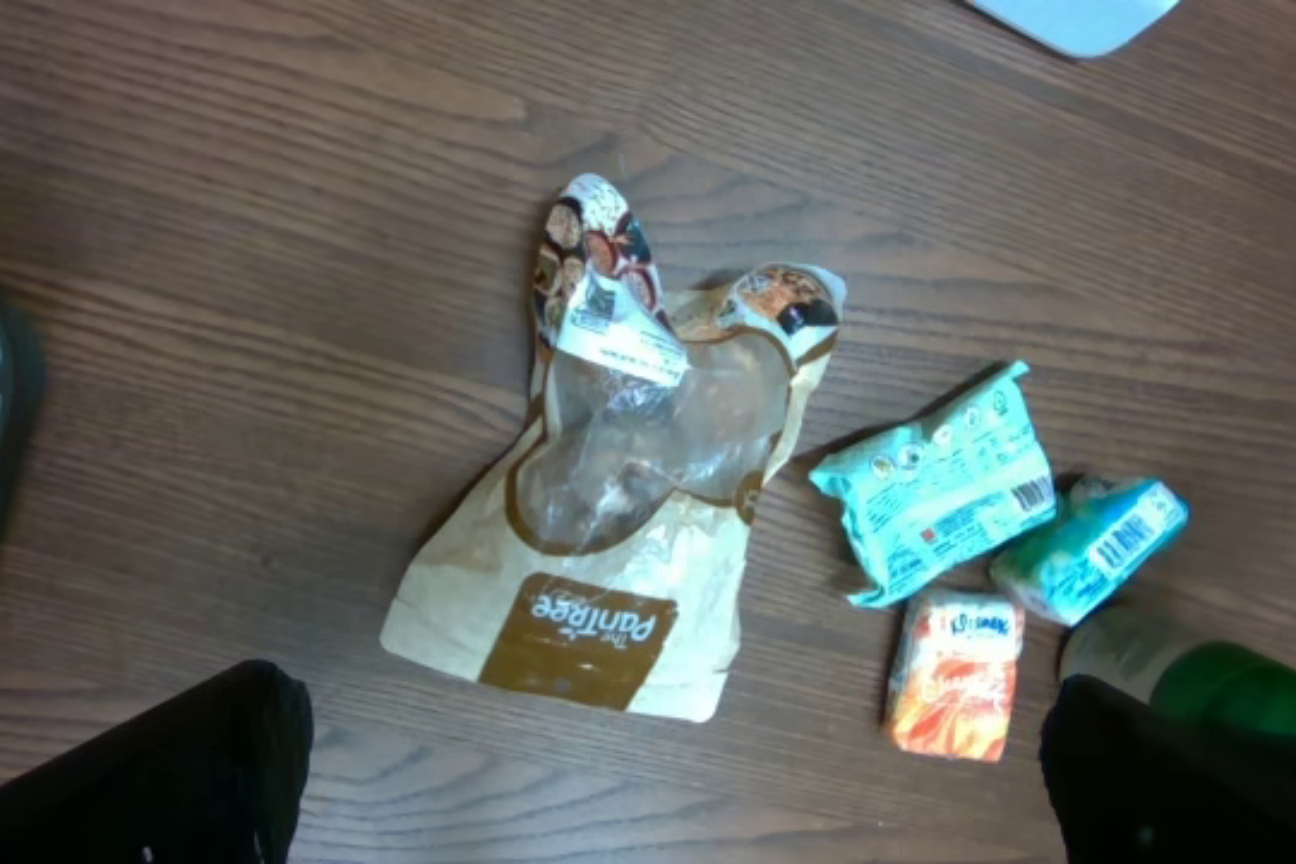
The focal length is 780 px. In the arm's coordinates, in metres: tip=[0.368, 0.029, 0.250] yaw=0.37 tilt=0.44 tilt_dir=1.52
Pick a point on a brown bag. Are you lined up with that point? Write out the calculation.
Brown bag: pixel (574, 577)
Going straight down, the gripper lands at: (564, 488)
Error right in the picture ≈ 0.003 m
Error up in the picture ≈ -0.036 m
Picture right, in the arm's axes = (cos(yaw), sin(yaw)) = (cos(0.37), sin(0.37)) = (0.932, 0.362)
Picture up, in the arm's axes = (-sin(yaw), cos(yaw)) = (-0.362, 0.932)
Move = error right × picture right + error up × picture up = 0.003 × (0.932, 0.362) + (-0.036) × (-0.362, 0.932) = (0.016, -0.032) m
New position = tip + move = (0.368, 0.029) + (0.016, -0.032) = (0.384, -0.003) m
Length of the move = √(0.016² + (-0.032)²) = 0.036 m
Lined up (within 0.02 m)? 0.036 ≥ 0.02, so no
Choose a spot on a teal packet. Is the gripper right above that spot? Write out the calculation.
Teal packet: pixel (942, 481)
Going straight down, the gripper lands at: (564, 488)
Error right in the picture ≈ 0.169 m
Error up in the picture ≈ -0.001 m
Picture right, in the arm's axes = (cos(yaw), sin(yaw)) = (cos(0.37), sin(0.37)) = (0.932, 0.362)
Picture up, in the arm's axes = (-sin(yaw), cos(yaw)) = (-0.362, 0.932)
Move = error right × picture right + error up × picture up = 0.169 × (0.932, 0.362) + (-0.001) × (-0.362, 0.932) = (0.158, 0.060) m
New position = tip + move = (0.368, 0.029) + (0.158, 0.060) = (0.526, 0.089) m
Length of the move = √(0.158² + 0.060²) = 0.169 m
Lined up (within 0.02 m)? 0.169 ≥ 0.02, so no
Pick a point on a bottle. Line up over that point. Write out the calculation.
Bottle: pixel (1208, 682)
Going straight down, the gripper lands at: (564, 488)
Error right in the picture ≈ 0.262 m
Error up in the picture ≈ -0.080 m
Picture right, in the arm's axes = (cos(yaw), sin(yaw)) = (cos(0.37), sin(0.37)) = (0.932, 0.362)
Picture up, in the arm's axes = (-sin(yaw), cos(yaw)) = (-0.362, 0.932)
Move = error right × picture right + error up × picture up = 0.262 × (0.932, 0.362) + (-0.080) × (-0.362, 0.932) = (0.273, 0.020) m
New position = tip + move = (0.368, 0.029) + (0.273, 0.020) = (0.641, 0.049) m
Length of the move = √(0.273² + 0.020²) = 0.274 m
Lined up before the move (within 0.02 m)? 0.274 ≥ 0.02, so no
